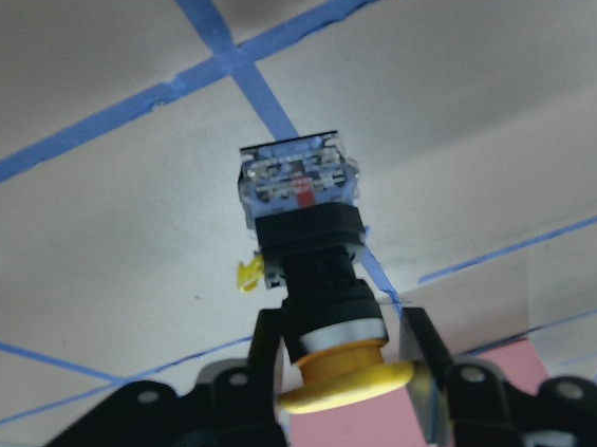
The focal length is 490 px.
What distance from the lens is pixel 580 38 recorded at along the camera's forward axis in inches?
7.66

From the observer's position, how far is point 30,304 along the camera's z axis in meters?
0.30

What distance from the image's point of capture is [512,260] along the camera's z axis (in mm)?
372

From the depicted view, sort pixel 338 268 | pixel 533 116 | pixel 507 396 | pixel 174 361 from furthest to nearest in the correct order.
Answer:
pixel 174 361, pixel 533 116, pixel 338 268, pixel 507 396

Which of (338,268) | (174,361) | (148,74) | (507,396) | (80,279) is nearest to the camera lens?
(507,396)

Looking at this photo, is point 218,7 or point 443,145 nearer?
point 218,7

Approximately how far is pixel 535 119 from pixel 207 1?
164 mm

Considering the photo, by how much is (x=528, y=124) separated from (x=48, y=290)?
0.27 metres

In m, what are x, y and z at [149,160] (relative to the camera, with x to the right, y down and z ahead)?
(-0.063, -0.027, 0.211)

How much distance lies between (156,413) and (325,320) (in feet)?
0.16

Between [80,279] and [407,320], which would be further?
[80,279]

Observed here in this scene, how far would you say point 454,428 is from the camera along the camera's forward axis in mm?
85

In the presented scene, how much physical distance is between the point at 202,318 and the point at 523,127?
9.68 inches

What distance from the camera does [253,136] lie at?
210 mm

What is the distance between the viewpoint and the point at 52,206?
22.5 cm

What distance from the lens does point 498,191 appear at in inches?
11.13

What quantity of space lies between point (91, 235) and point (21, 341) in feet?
0.47

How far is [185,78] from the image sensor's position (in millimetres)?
178

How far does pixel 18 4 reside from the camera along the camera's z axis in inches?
5.73

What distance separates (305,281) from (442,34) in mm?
110

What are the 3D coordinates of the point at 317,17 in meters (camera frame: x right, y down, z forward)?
(0.006, -0.070, 0.166)

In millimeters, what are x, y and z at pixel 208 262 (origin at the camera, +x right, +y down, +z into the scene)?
(-53, 23, 294)

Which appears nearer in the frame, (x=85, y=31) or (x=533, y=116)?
(x=85, y=31)
